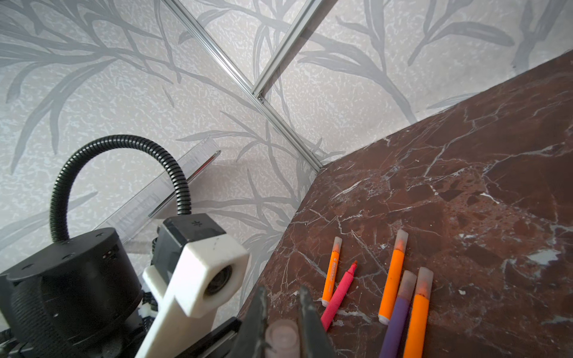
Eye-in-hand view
Query: Who is nearer to the camera, the uncapped red-pink pen @ (339,293) or the purple pen @ (400,313)?
Result: The purple pen
Query: Who is nearer to the camera, point (468,112) or point (138,72)?
Result: Point (468,112)
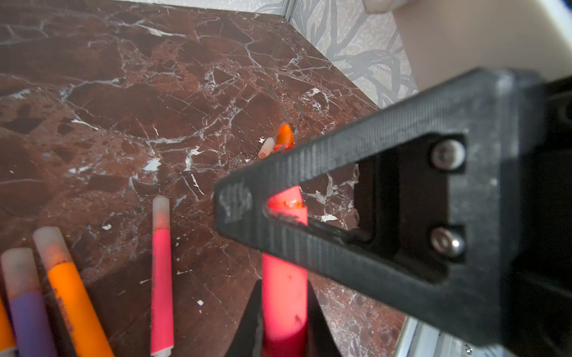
Query: Who is nearer to the camera, point (70,253) or the uncapped red-pink marker pen @ (284,294)?
Result: The uncapped red-pink marker pen @ (284,294)
Query: Who is nearer to the camera, point (350,116) or point (238,147)?
Result: Point (238,147)
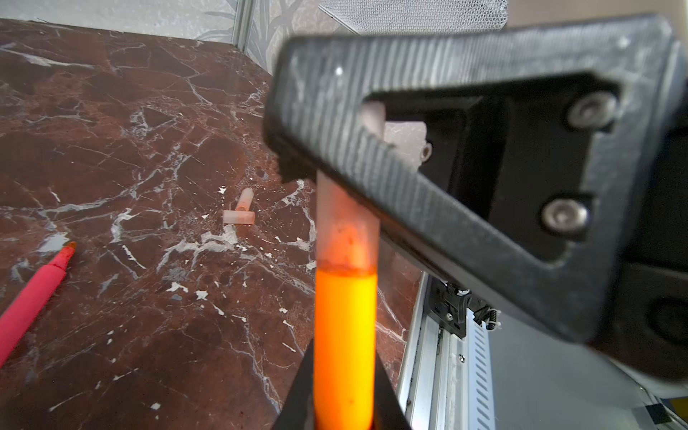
Query: Who is nearer to the camera, the orange pen @ (344,335) or point (90,138)?
Result: The orange pen @ (344,335)
Query: Who is nearer to the camera, point (436,58) or point (204,17)?
Result: Point (436,58)
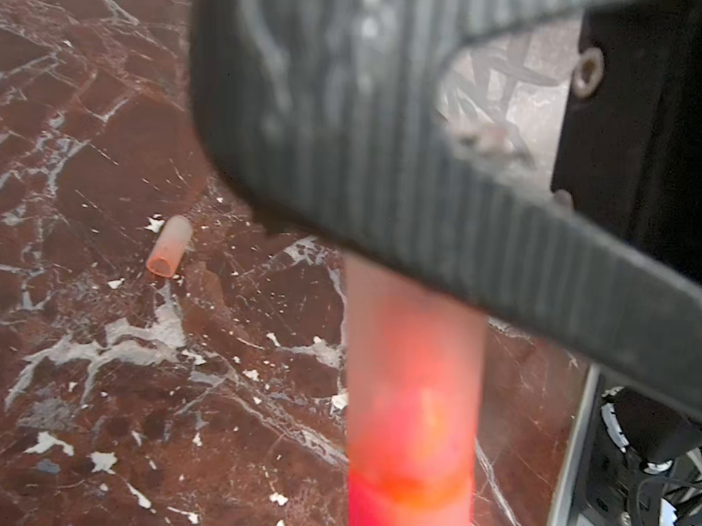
Query: Who is nearer to the camera, point (650,49) or point (671,503)?
Result: Point (650,49)
Query: Who is nearer to the camera, point (133,9) or point (622,507)?
Result: Point (622,507)
